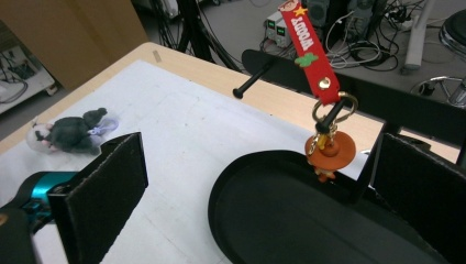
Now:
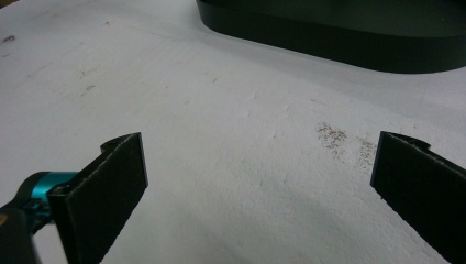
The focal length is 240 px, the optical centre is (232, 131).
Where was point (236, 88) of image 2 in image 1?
out of view
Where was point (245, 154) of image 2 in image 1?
out of view
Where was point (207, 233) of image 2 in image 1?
out of view
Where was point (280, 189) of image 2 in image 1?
out of view
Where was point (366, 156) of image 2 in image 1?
out of view
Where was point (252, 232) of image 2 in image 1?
out of view
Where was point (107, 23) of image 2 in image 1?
hidden
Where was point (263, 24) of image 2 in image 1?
out of view
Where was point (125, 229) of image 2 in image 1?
out of view
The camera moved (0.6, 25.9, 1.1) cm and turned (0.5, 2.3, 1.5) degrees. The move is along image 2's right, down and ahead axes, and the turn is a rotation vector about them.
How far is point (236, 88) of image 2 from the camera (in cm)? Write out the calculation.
Match in image 1: out of view, so can't triangulate
Depth ≈ 19.6 cm
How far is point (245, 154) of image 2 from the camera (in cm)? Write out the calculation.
Match in image 1: out of view, so can't triangulate
Depth ≈ 15.4 cm
